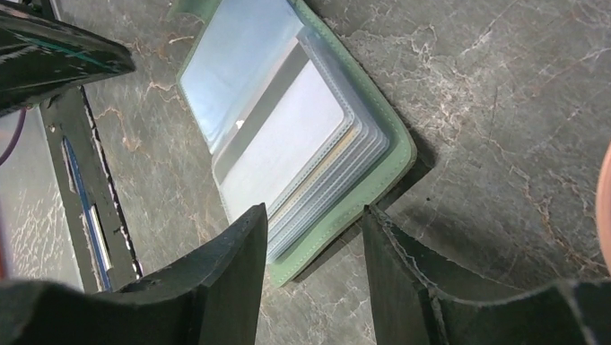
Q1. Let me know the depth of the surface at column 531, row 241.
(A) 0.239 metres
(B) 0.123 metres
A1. B

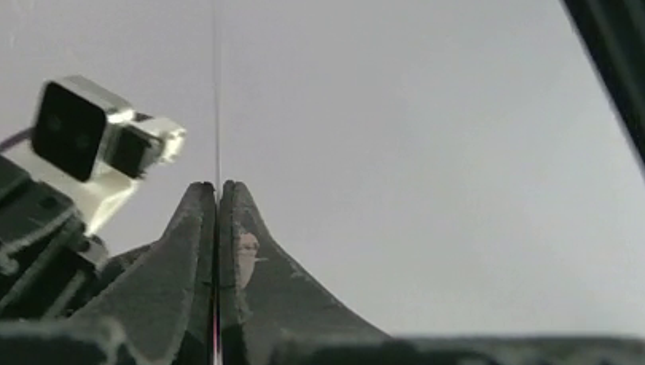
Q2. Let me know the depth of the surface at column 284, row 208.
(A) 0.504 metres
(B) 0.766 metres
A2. B

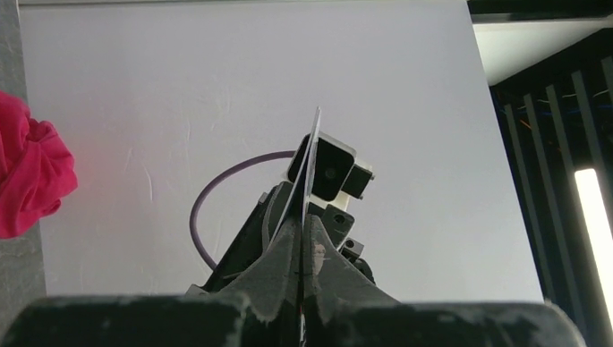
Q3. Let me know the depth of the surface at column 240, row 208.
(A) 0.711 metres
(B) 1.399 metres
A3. A

